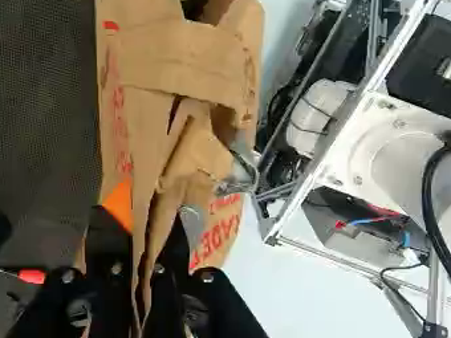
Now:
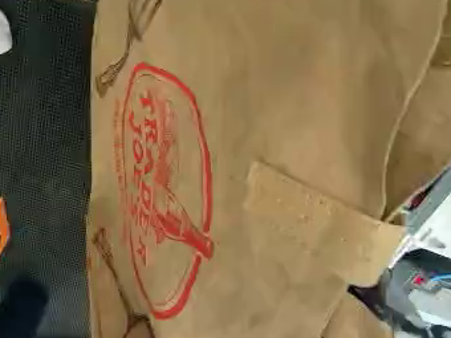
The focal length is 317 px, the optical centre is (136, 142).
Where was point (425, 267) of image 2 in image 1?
[344, 214]
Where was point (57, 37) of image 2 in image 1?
[4, 0]
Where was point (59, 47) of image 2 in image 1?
[6, 7]
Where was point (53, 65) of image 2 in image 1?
[2, 23]
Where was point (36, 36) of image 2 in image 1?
out of view
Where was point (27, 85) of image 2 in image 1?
out of view
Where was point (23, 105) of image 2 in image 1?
out of view
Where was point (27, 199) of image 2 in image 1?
out of view
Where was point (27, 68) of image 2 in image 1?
out of view
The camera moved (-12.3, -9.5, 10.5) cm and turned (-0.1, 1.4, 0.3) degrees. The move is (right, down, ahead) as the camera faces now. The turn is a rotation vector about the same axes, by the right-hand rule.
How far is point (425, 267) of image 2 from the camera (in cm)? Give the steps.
Same point in image 1: (344, 214)
Lens distortion: too large to triangulate
Estimated depth ≈ 63.3 cm
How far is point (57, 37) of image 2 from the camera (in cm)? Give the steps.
Same point in image 1: (4, 0)
Lens distortion: small
Corrected for the turn = (4, 0) rotated by (0.1, -1.4, -0.3) degrees = (-6, -1)
Shift in x = -6 - 57 = -63 px
Pixels from centre = -6 - 136 = -142 px
Depth = (focal length × move right - pixels from centre × move ahead) / shift = (317 × (-12.3) - (-142) × 10.5) / (-63) = (-3899.1 - (-1491)) / (-63) = -2408.1 / (-63) = 38.2 cm
